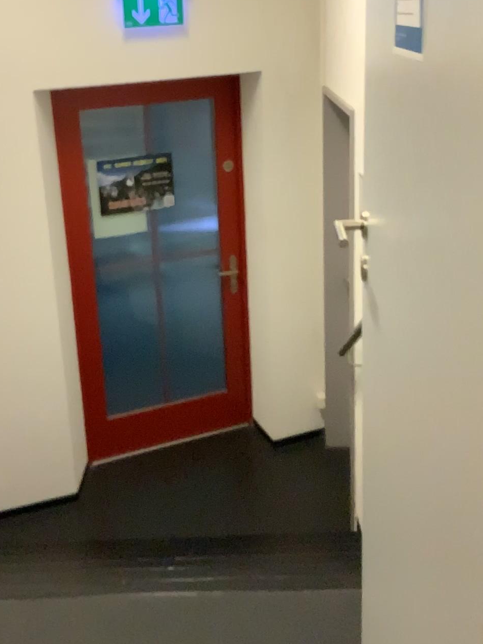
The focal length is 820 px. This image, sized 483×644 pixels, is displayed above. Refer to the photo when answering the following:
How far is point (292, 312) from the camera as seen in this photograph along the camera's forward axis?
4.44 meters

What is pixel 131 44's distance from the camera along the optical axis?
3.69 metres

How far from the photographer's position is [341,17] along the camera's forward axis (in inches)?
128

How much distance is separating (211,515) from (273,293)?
3.86 ft

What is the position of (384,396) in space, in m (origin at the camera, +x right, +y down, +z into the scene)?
(0.23, 0.12, 1.35)

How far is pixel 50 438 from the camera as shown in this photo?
418 centimetres

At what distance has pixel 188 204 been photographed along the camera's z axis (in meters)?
4.47

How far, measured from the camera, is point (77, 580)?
7.98 ft

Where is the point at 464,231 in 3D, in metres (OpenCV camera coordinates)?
(0.21, -0.09, 0.78)

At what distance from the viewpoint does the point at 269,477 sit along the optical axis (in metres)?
4.50

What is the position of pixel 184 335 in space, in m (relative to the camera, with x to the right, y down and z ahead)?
(-0.32, 0.07, 4.71)

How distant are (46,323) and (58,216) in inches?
20.7

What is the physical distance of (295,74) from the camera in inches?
159

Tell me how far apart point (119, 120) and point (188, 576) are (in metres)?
2.51

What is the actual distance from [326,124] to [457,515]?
3.51m

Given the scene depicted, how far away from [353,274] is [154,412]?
6.78 ft

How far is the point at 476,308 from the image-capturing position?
2.45 feet
